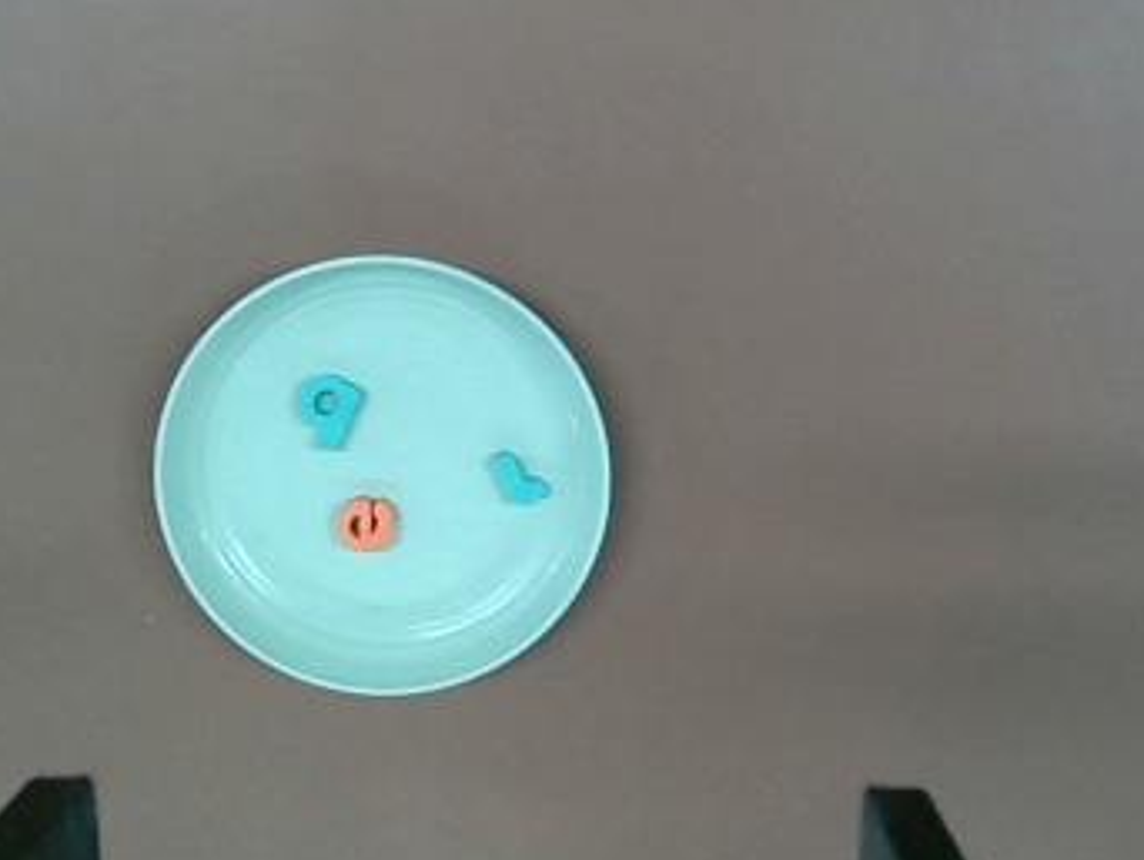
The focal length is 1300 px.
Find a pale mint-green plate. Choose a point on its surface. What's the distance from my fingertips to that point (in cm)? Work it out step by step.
Where the fingertips would meet: at (491, 814), depth ≈ 16.4 cm
Pale mint-green plate: at (476, 430), depth ≈ 58.4 cm
Forward = object depth - fingertip depth = 58.4 - 16.4 = 42.0 cm
Right of the fingertips ≈ -3.4 cm
Down from the fingertips ≈ -2.1 cm
Distance = sqrt(forward^2 + right^2 + down^2) = sqrt(42.0^2 + (-3.4)^2 + (-2.1)^2) = 42.2 cm
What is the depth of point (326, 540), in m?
0.59
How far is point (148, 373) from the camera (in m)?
0.58
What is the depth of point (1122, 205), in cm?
57.6
